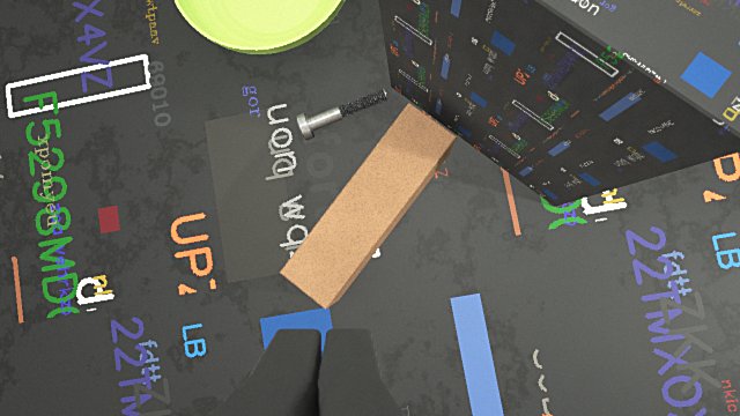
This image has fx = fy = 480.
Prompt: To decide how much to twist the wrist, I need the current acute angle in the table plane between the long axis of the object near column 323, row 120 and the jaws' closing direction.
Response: 21°

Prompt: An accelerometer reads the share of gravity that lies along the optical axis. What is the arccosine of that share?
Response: 7°

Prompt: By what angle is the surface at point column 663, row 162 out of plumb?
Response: 0°

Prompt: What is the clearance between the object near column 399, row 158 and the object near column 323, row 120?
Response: 2.2 cm

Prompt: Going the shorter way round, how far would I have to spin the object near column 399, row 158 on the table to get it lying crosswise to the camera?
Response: 53°

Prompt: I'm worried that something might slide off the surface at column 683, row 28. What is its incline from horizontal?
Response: 0°

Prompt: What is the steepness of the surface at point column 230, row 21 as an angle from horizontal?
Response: 29°

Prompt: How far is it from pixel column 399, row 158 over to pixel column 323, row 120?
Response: 7.7 cm

